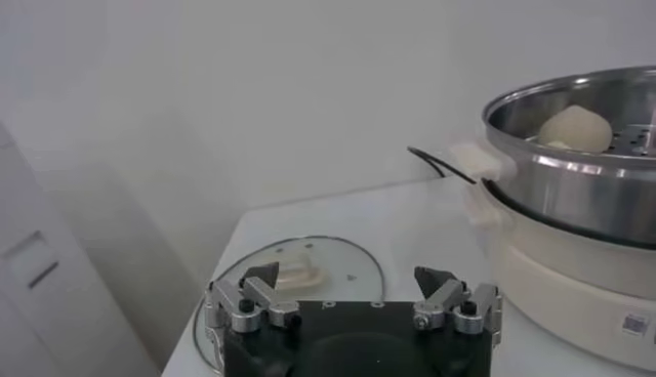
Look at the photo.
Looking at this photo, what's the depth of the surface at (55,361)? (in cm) ~60.6 cm
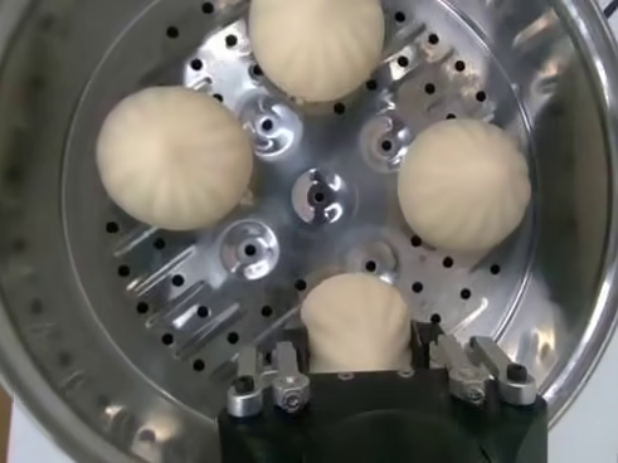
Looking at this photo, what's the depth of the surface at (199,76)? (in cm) ~24.3 cm
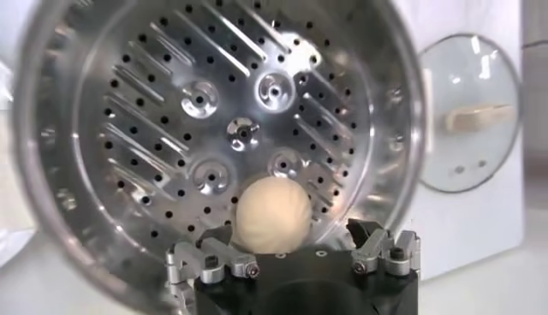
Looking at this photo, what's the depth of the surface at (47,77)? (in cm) ~18.6 cm
